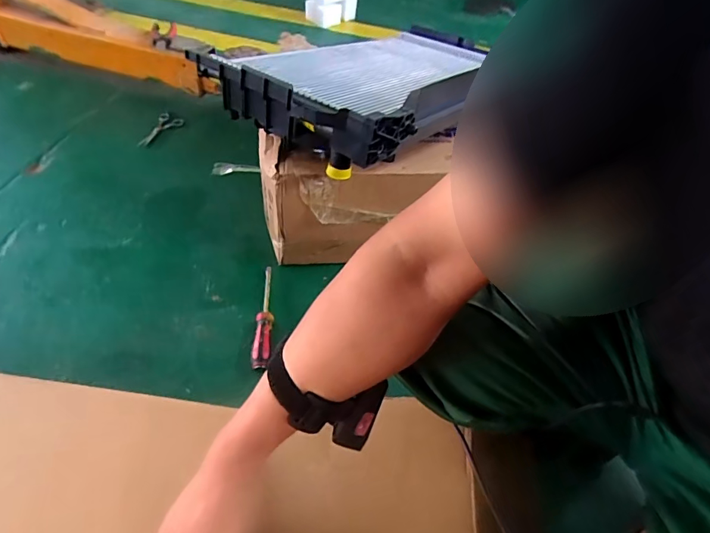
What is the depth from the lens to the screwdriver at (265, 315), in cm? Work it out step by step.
Opposite edges: (271, 267), (255, 369)
Actual size across the line of sight ≈ 17.7 cm
Size in pixels = sqrt((271 - 255)^2 + (369 - 267)^2) = 103 px
Focal length ≈ 440 px
Depth = focal length * actual size / size in pixels = 440 * 17.7 / 103 = 75.6 cm
